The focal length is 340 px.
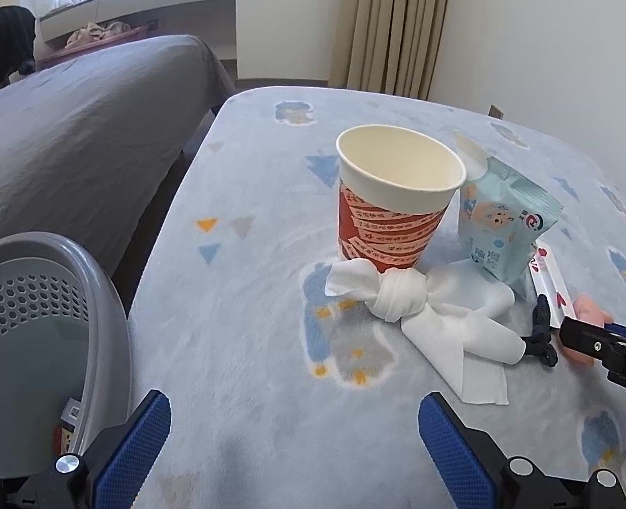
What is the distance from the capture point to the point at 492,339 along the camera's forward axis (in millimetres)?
168

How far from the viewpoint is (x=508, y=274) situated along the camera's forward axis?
0.194 metres

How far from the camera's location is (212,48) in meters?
2.017

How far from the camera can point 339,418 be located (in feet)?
0.484

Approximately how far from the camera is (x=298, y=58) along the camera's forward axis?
1.666 meters

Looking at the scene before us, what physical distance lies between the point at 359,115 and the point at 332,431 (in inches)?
14.88

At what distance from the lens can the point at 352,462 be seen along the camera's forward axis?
0.433 ft

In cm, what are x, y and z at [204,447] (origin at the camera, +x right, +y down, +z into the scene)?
(-4.9, 8.6, 13.0)

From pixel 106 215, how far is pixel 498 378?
57.4 cm

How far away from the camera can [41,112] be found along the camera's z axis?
0.403 m

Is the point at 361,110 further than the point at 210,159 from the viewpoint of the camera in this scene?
Yes

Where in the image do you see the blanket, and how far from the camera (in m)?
(273, 319), 0.185 m

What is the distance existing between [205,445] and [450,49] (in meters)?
1.792

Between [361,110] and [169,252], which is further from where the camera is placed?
[361,110]

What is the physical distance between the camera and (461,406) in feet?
0.509

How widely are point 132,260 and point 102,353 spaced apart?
587 mm

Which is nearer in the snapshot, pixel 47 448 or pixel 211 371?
pixel 211 371

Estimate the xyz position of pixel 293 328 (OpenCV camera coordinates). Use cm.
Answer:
(-1.1, 4.0, 18.1)
